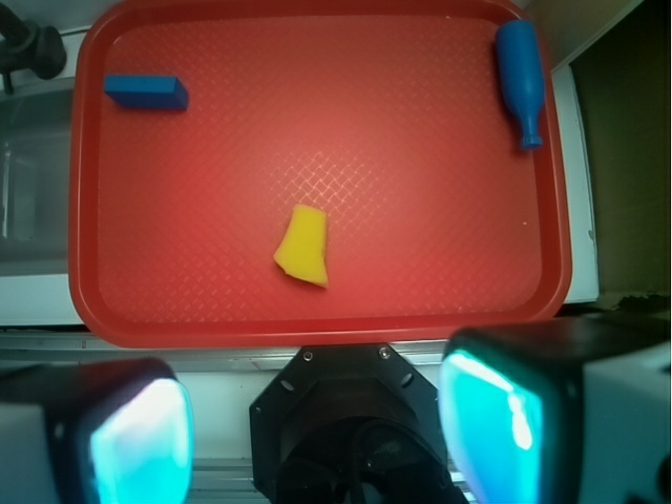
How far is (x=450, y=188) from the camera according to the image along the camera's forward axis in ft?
0.952

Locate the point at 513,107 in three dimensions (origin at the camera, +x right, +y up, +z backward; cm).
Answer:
(16.3, 12.5, -28.0)

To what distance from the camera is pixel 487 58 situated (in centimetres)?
29.7

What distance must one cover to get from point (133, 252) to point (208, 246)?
63mm

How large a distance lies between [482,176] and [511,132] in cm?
5.0

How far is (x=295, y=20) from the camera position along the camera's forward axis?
0.971 ft

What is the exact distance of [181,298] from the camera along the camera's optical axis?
0.281 metres

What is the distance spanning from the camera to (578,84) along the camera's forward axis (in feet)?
0.971

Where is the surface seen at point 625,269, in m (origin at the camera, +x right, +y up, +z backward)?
(0.256, -0.010, -0.269)

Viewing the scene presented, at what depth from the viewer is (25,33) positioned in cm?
25.4

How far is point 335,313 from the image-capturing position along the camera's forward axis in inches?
11.13

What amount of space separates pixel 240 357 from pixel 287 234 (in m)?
0.107

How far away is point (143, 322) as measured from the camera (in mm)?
279

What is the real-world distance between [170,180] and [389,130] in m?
0.189

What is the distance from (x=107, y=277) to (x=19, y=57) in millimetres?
208

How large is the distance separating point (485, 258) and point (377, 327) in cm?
10.9

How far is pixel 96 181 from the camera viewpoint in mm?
282

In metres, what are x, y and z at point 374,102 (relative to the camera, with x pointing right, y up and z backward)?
(0.047, 0.132, -0.293)
